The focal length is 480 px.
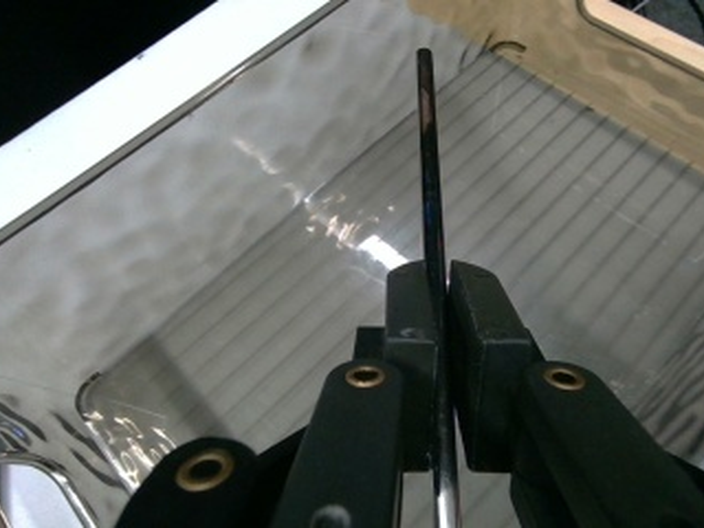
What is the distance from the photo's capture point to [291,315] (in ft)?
0.622

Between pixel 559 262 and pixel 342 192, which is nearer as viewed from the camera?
pixel 559 262

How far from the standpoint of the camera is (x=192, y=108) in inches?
5.70

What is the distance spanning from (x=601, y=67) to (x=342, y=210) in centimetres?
13.3

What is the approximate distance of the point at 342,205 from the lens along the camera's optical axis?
20.8cm

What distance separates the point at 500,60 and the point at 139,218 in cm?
18.2

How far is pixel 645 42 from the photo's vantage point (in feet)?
0.610

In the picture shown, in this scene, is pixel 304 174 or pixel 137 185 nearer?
pixel 137 185

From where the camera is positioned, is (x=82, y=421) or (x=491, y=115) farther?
(x=491, y=115)

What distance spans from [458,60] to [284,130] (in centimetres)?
10.3

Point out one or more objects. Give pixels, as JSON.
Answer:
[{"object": "thin dark metal stick", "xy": [425, 166]}]

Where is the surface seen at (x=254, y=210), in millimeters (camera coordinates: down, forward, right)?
(-21, 194, -39)

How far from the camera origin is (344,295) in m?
0.190

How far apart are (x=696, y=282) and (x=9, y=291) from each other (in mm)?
228

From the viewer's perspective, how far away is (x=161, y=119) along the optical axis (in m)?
0.141

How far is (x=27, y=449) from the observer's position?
14.2cm

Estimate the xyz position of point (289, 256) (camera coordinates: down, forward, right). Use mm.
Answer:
(-3, 201, -26)

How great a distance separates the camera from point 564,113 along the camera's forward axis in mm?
213
